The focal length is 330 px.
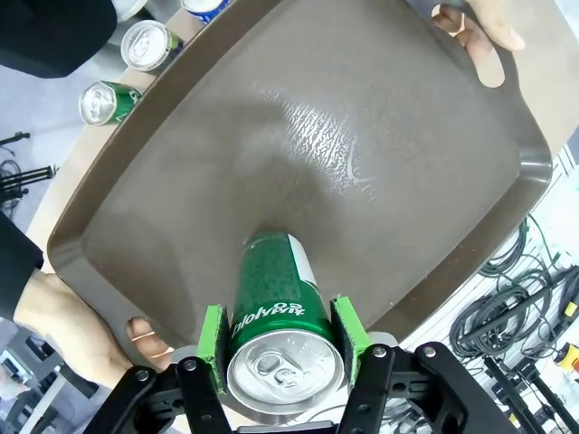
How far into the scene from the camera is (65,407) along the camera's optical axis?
175.4cm

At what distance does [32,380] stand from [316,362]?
192.0 centimetres

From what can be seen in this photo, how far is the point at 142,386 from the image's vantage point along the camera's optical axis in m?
0.093

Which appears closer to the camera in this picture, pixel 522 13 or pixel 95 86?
pixel 95 86

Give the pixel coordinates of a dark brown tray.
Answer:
(344, 154)

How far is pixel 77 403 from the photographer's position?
67.90 inches

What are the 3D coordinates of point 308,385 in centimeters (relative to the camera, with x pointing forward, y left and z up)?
(12.2, -0.9, -6.8)

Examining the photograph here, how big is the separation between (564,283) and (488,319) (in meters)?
0.306

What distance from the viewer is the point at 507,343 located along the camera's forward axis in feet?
2.293

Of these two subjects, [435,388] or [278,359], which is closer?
[435,388]

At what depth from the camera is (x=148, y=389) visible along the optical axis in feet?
0.308

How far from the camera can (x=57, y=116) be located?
4.019 feet

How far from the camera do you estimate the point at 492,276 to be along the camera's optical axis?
664 millimetres

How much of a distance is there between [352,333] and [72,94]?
1599mm

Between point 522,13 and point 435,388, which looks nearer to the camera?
point 435,388

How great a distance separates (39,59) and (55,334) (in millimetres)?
382

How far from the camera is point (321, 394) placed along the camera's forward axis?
0.409ft

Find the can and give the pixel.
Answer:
[278, 303]

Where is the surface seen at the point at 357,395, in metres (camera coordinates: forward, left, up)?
(0.088, -0.021, -0.053)
